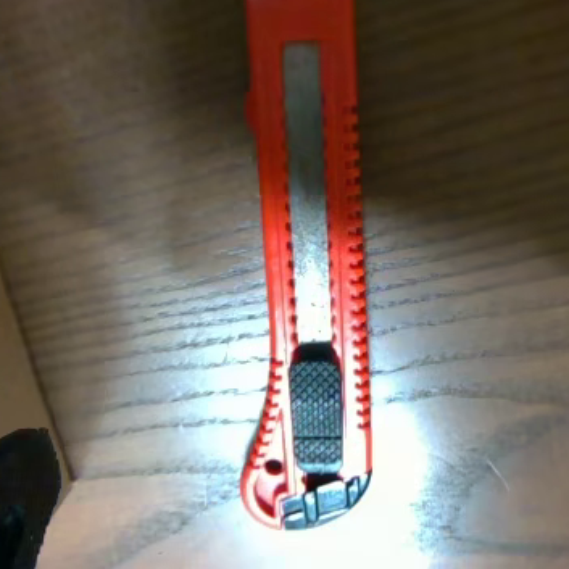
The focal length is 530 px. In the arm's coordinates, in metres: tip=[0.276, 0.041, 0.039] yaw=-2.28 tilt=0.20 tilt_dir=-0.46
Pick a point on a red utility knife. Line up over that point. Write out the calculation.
Red utility knife: at (308, 463)
Spot straight below the gripper: (314, 374)
Error right in the picture ≈ -0.002 m
Error up in the picture ≈ -0.028 m
Picture right, in the arm's axes = (cos(yaw), sin(yaw)) = (cos(-2.28), sin(-2.28)) = (-0.651, -0.759)
Picture up, in the arm's axes = (-sin(yaw), cos(yaw)) = (0.759, -0.651)
Move = error right × picture right + error up × picture up = -0.002 × (-0.651, -0.759) + (-0.028) × (0.759, -0.651) = (-0.020, 0.020) m
Target = tip + move = (0.276, 0.041) + (-0.020, 0.020) = (0.256, 0.061) m
Length of the move = √((-0.020)² + 0.020²) = 0.028 m
Lined up before moving (within 0.02 m)? 0.028 ≥ 0.02, so no
